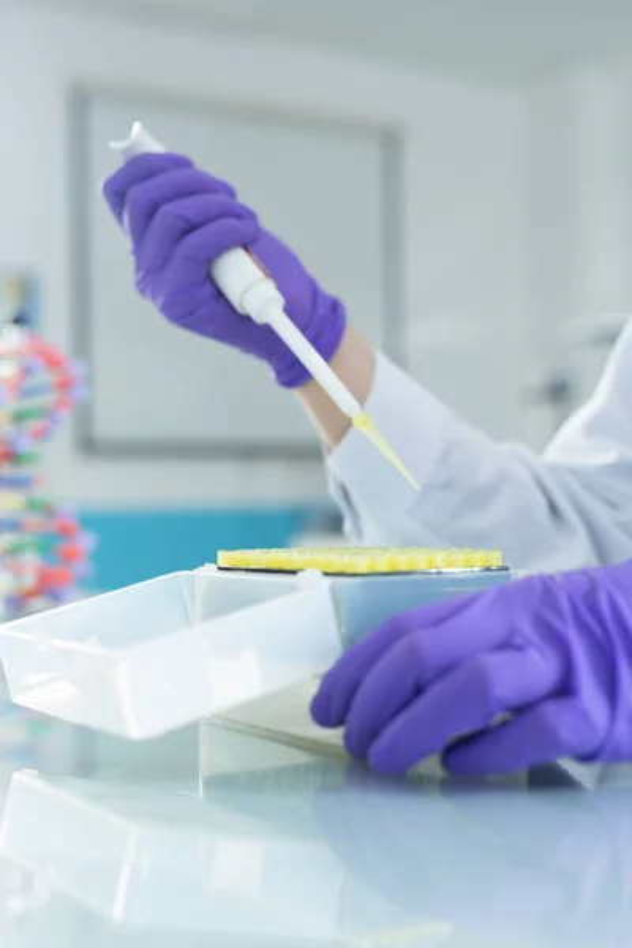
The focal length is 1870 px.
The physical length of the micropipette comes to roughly 27 cm.
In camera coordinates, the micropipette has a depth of 111 cm.
